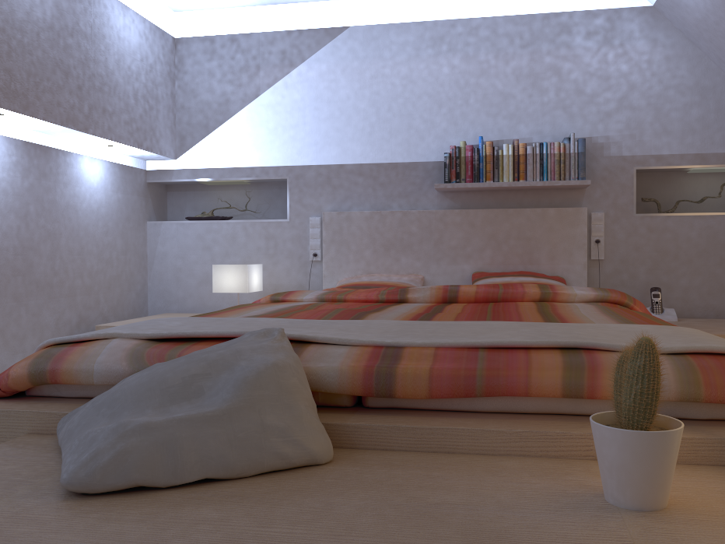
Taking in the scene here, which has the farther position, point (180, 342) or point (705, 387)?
point (180, 342)

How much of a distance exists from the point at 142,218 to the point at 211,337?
3.24 m

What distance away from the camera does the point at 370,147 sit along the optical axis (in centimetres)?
449

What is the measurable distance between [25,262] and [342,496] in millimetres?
2996

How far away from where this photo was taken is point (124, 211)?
453cm

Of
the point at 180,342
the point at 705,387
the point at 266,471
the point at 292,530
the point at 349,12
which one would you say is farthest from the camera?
the point at 349,12

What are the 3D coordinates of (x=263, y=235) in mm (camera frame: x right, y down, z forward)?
(-666, -246, 4645)

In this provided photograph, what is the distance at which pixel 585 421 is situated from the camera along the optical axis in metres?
1.44

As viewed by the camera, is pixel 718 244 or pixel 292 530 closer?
pixel 292 530

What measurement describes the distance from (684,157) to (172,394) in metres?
3.71

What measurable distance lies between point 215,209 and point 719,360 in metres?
3.91

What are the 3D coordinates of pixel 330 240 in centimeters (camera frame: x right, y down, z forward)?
(-21, -20, 445)

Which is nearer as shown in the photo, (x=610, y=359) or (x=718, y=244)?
(x=610, y=359)

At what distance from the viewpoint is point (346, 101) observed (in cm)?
451

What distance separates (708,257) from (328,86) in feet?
8.51

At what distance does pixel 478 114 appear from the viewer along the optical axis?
4.35 metres

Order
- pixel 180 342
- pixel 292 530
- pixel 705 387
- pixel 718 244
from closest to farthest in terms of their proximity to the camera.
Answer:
pixel 292 530
pixel 705 387
pixel 180 342
pixel 718 244

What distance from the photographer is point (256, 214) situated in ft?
16.3

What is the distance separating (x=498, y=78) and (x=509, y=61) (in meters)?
0.13

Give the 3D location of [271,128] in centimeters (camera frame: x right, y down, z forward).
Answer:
(-61, -96, 462)

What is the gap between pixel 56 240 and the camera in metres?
3.83

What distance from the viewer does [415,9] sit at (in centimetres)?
441

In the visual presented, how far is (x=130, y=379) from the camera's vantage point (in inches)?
56.6
